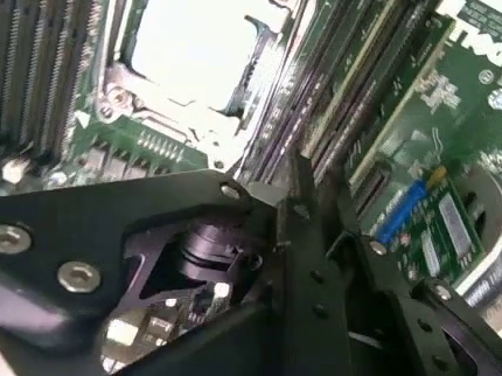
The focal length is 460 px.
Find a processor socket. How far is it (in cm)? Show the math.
Location: (207, 22)
Edges: (106, 34), (290, 61)
Size in the image = √((290 − 106)² + (61 − 34)²) = 186 px
Actual size ≈ 7.5 cm
Distance from the camera = focal length × actual size / size in the image = 460 × 7.5 / 186 = 18.5 cm
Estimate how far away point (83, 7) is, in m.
0.185
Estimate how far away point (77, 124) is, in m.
0.214
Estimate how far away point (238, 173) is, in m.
0.217
